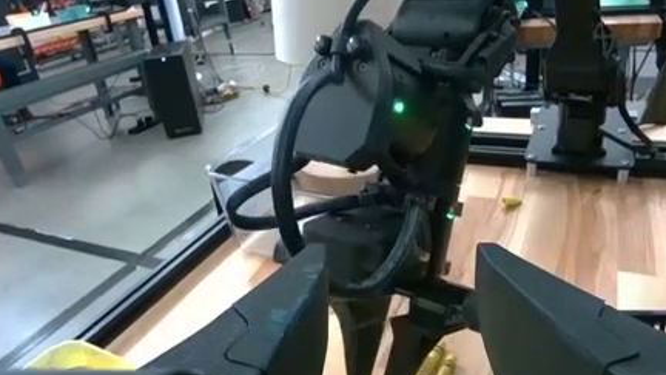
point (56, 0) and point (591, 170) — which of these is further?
point (56, 0)

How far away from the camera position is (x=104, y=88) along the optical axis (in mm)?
3872

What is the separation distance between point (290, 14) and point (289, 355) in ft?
1.766

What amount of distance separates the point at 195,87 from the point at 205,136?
0.379 meters

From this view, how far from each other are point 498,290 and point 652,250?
48.0cm

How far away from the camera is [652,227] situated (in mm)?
507

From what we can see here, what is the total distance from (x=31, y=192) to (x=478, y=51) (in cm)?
343.7

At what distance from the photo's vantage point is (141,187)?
2986 mm

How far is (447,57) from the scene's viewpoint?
299 millimetres

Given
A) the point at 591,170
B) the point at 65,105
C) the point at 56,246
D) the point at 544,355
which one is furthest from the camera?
the point at 65,105

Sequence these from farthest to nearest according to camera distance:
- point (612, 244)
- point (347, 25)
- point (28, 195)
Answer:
point (28, 195), point (612, 244), point (347, 25)

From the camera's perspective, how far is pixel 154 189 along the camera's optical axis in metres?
2.941

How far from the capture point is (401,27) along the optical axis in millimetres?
329

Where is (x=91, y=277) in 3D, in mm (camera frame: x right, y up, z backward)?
(-1030, -383, -2195)

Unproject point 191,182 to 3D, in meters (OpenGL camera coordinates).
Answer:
(-0.818, 0.027, -2.967)

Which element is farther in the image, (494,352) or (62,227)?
(62,227)

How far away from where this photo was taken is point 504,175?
25.80 inches

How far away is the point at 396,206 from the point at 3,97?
136.16 inches

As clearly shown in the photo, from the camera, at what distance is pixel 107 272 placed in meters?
2.217

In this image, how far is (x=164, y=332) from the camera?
463mm

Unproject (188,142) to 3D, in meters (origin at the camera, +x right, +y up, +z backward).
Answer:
(-1.012, 0.316, -3.591)

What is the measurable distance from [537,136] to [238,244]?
17.17 inches

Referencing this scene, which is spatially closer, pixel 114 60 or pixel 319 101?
pixel 319 101
